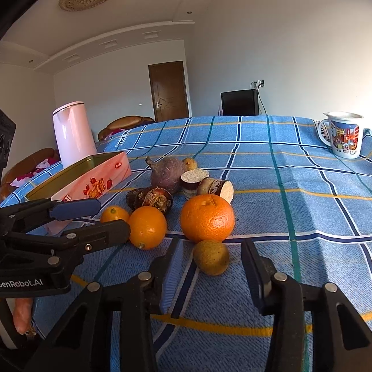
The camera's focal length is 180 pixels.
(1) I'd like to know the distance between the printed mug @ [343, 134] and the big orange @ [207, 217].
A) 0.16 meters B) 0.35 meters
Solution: B
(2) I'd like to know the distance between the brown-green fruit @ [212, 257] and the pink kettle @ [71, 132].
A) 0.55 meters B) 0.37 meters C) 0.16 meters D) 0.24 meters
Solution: A
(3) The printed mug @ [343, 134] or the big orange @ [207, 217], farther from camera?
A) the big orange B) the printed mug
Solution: B
